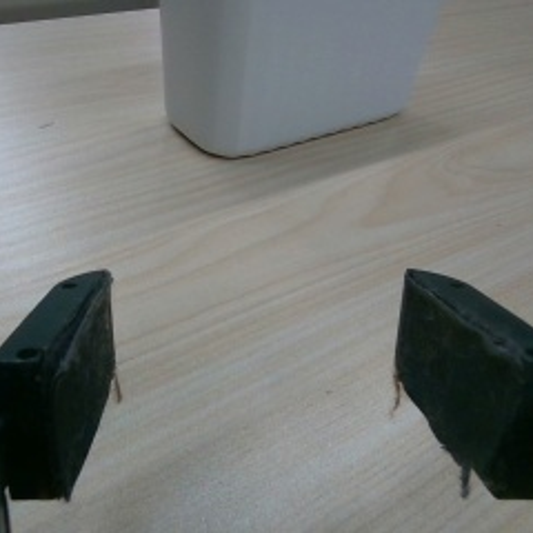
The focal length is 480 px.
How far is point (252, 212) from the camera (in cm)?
21.3
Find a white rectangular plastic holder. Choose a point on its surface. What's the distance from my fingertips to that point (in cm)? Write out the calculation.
Where the fingertips would meet: pixel (258, 298), depth: about 11.4 cm
White rectangular plastic holder: pixel (292, 72), depth: about 22.5 cm
Ahead = object depth - fingertip depth = 22.5 - 11.4 = 11.1 cm
Right of the fingertips: about 2.5 cm
Down from the fingertips: about -9.9 cm
Total distance = sqrt(ahead^2 + right^2 + down^2) = sqrt(11.1^2 + 2.5^2 + (-9.9)^2) = 15.1 cm
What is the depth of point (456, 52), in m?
0.403
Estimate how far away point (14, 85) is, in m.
0.308
